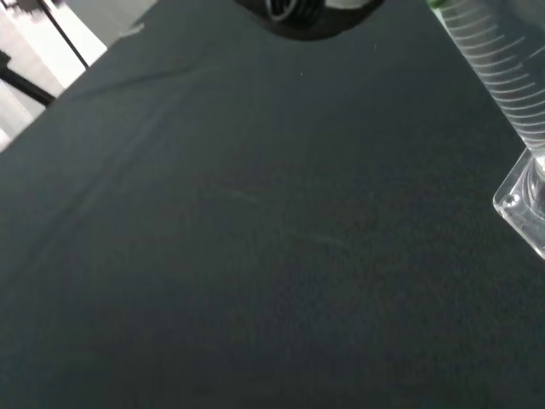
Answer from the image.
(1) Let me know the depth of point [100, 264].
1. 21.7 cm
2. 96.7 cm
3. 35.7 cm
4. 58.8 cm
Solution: 3.
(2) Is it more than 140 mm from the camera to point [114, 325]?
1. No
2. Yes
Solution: 2.
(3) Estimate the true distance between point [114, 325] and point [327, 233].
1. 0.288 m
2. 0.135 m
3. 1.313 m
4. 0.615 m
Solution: 2.
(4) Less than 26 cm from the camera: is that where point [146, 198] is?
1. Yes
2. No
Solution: 2.
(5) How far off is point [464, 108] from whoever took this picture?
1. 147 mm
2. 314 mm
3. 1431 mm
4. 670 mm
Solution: 2.
